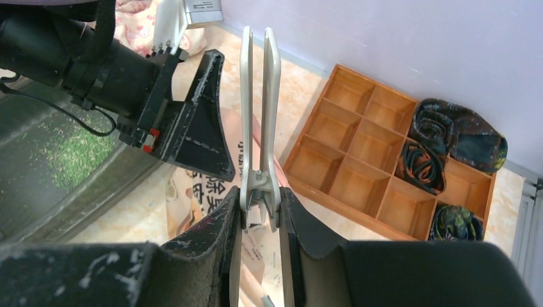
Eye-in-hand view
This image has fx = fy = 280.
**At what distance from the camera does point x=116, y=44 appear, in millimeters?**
217 mm

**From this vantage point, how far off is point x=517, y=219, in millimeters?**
517 mm

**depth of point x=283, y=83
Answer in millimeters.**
577 mm

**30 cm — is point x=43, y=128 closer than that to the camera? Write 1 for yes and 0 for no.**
0

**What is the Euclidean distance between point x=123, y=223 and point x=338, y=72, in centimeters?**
47.8 cm

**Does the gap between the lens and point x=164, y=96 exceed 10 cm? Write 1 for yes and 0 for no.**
1

